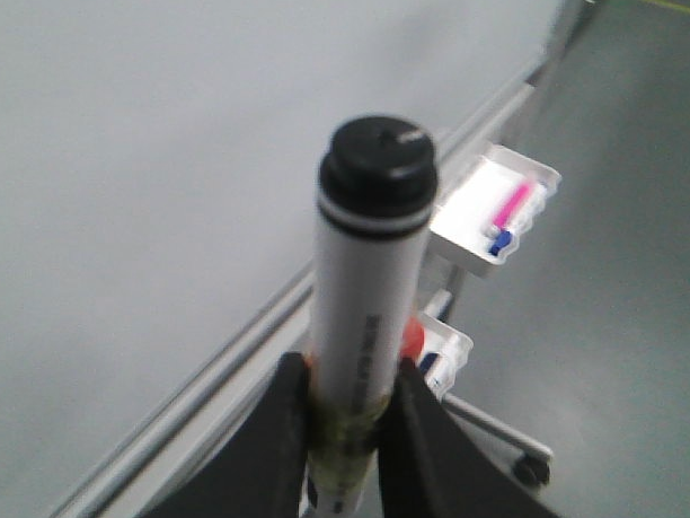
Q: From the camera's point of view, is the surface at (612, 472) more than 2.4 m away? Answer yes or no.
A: no
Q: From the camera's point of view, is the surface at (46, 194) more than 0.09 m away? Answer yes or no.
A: yes
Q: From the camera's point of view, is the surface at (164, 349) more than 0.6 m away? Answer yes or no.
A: no
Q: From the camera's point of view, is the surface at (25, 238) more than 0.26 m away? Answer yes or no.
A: no
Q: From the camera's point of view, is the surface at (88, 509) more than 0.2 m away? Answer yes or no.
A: yes
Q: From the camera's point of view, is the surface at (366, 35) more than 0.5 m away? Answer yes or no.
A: no
